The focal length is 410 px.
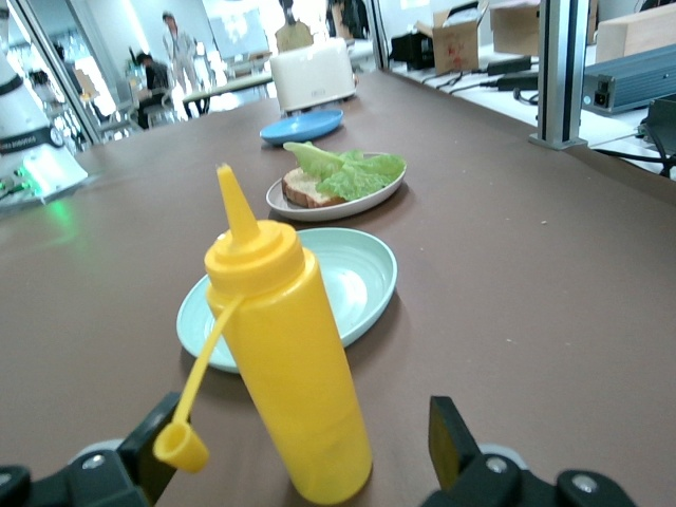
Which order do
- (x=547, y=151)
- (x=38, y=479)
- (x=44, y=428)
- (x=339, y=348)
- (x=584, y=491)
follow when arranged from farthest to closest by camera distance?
(x=547, y=151) → (x=44, y=428) → (x=38, y=479) → (x=339, y=348) → (x=584, y=491)

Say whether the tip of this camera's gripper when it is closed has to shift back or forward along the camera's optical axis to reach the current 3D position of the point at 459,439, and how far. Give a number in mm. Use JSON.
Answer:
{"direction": "back", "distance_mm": 47}

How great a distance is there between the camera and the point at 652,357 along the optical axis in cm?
24.9

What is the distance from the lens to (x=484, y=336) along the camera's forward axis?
0.963 ft

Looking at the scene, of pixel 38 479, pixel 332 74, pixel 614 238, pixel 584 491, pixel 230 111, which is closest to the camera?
pixel 584 491

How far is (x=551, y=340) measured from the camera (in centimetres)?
27.7

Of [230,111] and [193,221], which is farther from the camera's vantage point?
[230,111]

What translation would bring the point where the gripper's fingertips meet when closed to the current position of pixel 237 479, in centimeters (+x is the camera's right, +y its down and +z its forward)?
(-5.0, 7.2, 7.6)

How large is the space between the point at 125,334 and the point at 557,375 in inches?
14.78

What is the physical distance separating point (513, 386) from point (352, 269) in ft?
0.602

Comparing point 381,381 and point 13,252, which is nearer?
point 381,381

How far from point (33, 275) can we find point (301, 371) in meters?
0.590

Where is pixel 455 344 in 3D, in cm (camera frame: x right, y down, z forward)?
(8.2, 6.4, 29.2)

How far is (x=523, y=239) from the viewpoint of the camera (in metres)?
0.391

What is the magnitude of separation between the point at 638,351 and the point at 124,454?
0.938ft

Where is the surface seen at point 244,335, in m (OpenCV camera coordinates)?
(-0.035, 0.029, 0.151)

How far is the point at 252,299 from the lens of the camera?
5.77 inches

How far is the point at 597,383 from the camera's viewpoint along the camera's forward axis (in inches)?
9.51

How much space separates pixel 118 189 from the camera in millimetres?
885

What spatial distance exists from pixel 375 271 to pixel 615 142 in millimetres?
419

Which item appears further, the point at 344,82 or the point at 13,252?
the point at 344,82

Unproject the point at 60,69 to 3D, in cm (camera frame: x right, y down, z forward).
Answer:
(-101.4, -67.5, 146.7)

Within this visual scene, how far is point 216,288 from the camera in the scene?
152 millimetres

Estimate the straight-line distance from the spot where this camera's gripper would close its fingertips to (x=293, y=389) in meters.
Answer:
0.010

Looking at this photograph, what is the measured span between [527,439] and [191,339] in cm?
25.0

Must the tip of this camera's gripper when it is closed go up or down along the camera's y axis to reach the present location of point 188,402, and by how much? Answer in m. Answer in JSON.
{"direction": "up", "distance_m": 0.020}

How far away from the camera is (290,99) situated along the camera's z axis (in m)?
1.185
